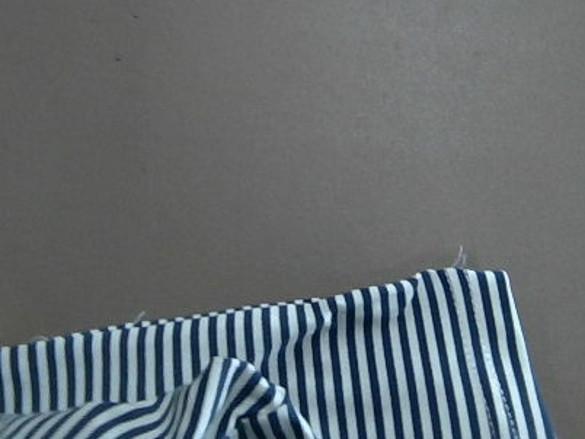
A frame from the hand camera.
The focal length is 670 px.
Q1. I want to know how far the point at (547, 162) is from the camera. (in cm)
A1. It's roughly 27.7cm from the lens.

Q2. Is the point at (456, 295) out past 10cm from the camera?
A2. yes

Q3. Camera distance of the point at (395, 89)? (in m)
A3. 0.280m or so.

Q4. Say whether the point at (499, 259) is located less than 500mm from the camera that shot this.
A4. yes

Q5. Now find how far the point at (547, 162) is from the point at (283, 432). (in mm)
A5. About 150mm.

